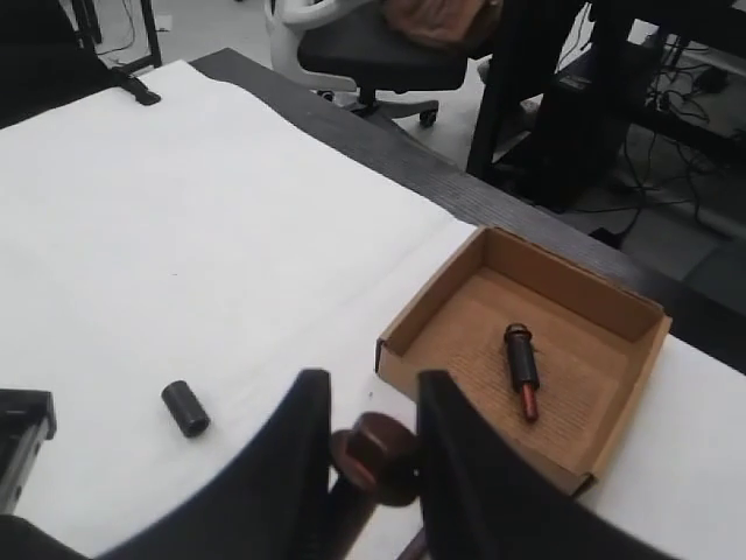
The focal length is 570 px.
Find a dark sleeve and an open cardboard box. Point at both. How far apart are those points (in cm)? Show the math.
Dark sleeve: pixel (521, 368), depth ≈ 40.4 cm
Open cardboard box: pixel (420, 306), depth ≈ 41.2 cm
Offset in the image plane ≈ 8.2 cm
Depth offset = 41.2 - 40.4 = 0.8 cm
Straight-line distance = sqrt(offset in the image plane^2 + depth offset^2) = sqrt(8.2^2 + 0.8^2) = 8.2 cm
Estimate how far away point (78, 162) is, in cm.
55.3
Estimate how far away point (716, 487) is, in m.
0.37
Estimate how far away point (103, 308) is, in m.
0.43
